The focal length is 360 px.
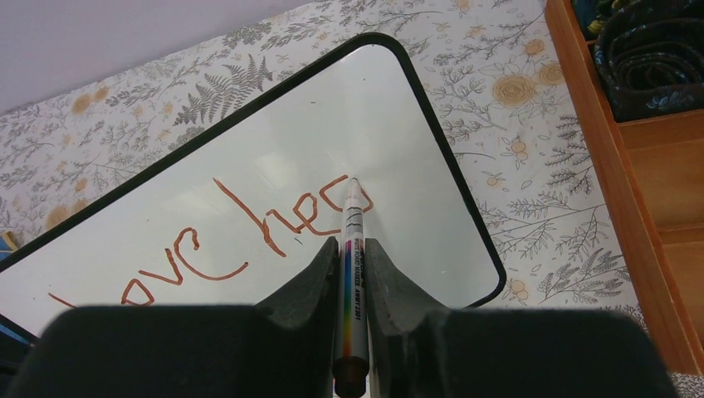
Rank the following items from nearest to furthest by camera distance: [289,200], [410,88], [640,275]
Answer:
[410,88]
[289,200]
[640,275]

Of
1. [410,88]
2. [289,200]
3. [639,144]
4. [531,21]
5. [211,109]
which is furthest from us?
[211,109]

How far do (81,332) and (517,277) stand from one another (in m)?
0.32

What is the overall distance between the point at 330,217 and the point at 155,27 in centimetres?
49.2

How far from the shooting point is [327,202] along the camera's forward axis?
0.692 ft

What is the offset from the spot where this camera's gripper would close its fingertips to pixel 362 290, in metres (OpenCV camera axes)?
(0.003, 0.010, -0.033)

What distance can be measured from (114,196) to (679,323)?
344 millimetres

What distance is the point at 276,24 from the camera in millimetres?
506

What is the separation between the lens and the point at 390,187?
0.21m

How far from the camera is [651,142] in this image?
292 mm

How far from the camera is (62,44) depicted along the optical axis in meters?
0.53

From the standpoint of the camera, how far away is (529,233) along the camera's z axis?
0.31 metres

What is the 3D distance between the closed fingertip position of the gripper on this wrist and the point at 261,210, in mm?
83

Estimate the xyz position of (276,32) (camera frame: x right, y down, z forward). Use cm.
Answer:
(-11.0, -23.8, 49.9)

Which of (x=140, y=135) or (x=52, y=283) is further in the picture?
(x=140, y=135)

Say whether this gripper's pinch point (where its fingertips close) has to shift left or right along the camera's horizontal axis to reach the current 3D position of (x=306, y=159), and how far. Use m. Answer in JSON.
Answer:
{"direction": "left", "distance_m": 0.026}

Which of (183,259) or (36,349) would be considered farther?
(183,259)

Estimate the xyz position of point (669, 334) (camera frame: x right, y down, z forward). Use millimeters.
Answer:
(206, 86, 233)

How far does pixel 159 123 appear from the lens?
0.51 metres

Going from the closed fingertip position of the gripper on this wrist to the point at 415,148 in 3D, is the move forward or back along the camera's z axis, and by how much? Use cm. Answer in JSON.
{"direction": "forward", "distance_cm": 4.7}

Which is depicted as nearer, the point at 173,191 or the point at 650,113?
the point at 173,191

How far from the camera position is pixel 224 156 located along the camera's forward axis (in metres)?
0.20

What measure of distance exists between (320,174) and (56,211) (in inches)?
19.90

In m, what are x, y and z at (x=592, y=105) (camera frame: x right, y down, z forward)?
(0.196, -0.081, 0.295)

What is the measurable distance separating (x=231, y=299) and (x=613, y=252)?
294 millimetres

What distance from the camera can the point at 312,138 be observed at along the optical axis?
0.637 feet

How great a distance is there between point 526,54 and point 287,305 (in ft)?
1.29
